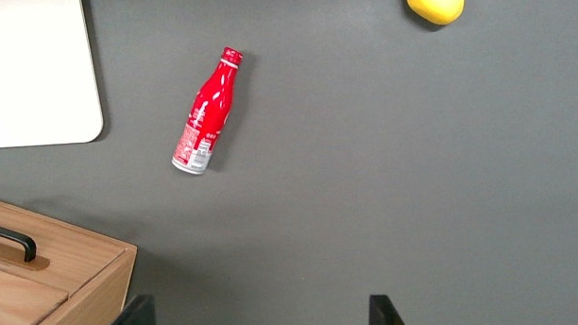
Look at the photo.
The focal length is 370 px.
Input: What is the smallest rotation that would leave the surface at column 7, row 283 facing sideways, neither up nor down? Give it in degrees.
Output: 2
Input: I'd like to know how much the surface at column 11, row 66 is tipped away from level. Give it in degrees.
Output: 1
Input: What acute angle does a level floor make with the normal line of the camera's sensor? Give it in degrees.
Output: 79
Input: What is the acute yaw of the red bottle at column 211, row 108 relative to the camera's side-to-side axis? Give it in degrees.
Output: 65
